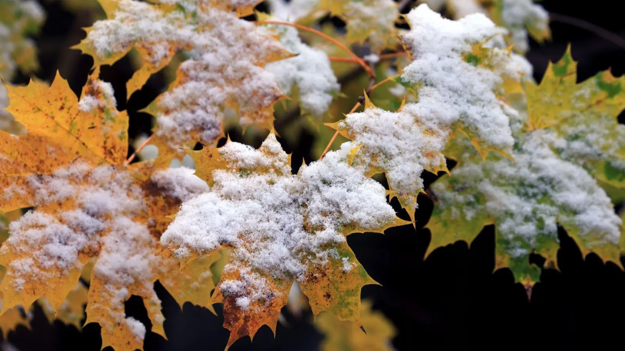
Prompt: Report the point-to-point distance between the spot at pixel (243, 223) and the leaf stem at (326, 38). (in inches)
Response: 4.3 in

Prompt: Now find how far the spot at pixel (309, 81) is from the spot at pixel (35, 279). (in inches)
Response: 5.0 in

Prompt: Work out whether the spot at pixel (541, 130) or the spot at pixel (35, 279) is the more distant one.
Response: the spot at pixel (541, 130)

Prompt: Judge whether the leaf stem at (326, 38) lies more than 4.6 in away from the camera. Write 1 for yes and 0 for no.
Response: 1

